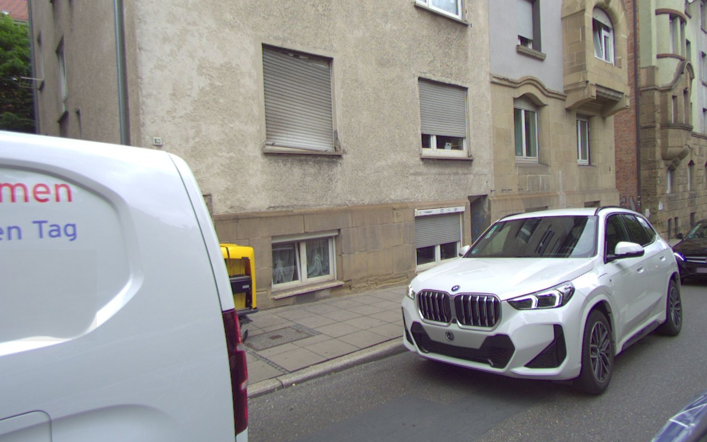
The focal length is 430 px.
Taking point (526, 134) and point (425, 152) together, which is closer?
point (425, 152)

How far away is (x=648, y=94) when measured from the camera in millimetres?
20333

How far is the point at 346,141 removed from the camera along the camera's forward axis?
7946 millimetres

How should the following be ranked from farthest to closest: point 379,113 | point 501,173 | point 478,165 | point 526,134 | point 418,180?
point 526,134, point 501,173, point 478,165, point 418,180, point 379,113

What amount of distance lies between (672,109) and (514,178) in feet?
45.8

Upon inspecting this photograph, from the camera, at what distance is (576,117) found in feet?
47.6

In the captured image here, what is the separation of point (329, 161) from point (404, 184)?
201 cm

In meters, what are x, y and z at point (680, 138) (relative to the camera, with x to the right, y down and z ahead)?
(15.36, -3.72, 20.72)

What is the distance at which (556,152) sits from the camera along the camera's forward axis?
13.6 metres

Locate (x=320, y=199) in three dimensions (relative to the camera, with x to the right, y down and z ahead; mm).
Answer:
(-582, -372, 7560)

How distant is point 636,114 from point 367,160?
60.8ft

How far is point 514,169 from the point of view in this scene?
11953 millimetres

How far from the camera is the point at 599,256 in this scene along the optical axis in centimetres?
425

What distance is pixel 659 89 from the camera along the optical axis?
20148 mm

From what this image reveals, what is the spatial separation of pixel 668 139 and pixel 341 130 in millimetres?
19718

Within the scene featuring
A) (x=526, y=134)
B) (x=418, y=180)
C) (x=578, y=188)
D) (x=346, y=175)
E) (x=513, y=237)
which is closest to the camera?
(x=513, y=237)

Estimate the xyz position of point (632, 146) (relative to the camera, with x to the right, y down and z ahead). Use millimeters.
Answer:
(13359, -3462, 21061)

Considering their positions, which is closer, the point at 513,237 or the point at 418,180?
the point at 513,237

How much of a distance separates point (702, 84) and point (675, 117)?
8298 millimetres

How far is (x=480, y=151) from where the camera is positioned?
10.9 meters

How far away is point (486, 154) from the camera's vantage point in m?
11.0

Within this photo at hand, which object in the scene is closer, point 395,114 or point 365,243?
point 365,243

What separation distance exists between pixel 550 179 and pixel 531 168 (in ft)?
3.96
